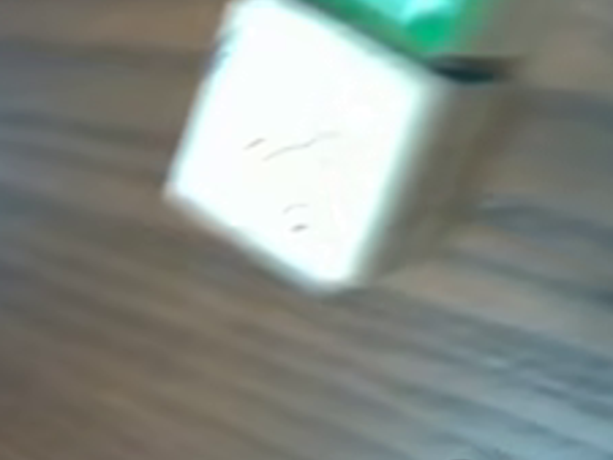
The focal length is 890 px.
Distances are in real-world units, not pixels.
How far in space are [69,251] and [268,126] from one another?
0.079 metres

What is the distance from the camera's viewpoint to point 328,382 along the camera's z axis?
0.156m

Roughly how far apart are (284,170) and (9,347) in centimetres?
10.2

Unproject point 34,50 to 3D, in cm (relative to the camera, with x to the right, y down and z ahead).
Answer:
(-5.1, -3.5, 18.1)

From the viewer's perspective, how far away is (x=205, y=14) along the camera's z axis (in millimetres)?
159

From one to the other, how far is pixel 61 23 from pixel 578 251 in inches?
4.22

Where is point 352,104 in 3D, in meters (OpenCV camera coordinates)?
(0.006, -0.016, 0.112)

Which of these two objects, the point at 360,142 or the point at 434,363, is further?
the point at 434,363

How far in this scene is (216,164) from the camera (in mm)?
123

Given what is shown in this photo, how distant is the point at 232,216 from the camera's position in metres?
0.123

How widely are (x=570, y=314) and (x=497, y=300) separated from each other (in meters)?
0.012

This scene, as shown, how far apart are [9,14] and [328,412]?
0.099m

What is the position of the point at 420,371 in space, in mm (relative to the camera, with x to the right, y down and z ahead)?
(19, 23, 146)

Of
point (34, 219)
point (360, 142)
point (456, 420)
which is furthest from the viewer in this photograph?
point (34, 219)

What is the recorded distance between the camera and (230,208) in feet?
0.405

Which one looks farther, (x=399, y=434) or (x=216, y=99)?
(x=399, y=434)

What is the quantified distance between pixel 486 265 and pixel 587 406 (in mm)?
27

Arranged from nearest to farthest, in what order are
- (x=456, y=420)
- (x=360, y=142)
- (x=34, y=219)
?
(x=360, y=142), (x=456, y=420), (x=34, y=219)

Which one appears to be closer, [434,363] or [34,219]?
[434,363]

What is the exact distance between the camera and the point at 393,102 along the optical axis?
0.358 feet

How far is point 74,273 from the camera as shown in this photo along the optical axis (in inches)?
7.24

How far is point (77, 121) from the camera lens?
0.584 feet

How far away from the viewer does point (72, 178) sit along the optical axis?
0.593 ft
